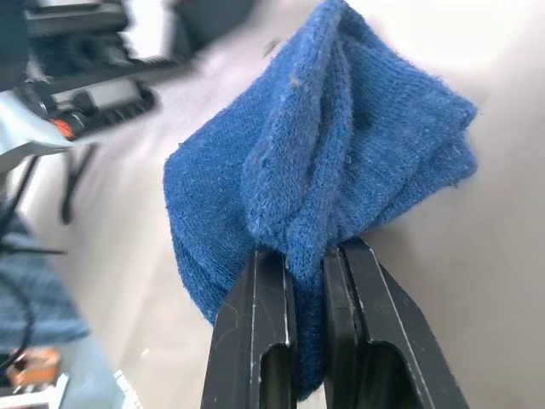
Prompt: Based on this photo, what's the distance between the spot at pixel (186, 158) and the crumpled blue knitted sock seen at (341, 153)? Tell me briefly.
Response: Looks like 5.3 centimeters.

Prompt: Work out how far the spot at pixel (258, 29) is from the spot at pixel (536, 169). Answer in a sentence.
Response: That's roughly 13.2 centimeters.

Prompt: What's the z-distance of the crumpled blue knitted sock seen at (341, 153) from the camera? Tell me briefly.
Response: About 8.5 centimeters from the camera.

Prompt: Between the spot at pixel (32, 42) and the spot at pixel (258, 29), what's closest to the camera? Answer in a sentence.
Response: The spot at pixel (32, 42) is closer.

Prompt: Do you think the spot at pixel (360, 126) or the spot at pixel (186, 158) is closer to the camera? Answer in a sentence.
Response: The nearer one is the spot at pixel (360, 126).

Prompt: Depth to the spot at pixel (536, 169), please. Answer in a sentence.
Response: I'd estimate 7.9 centimeters.

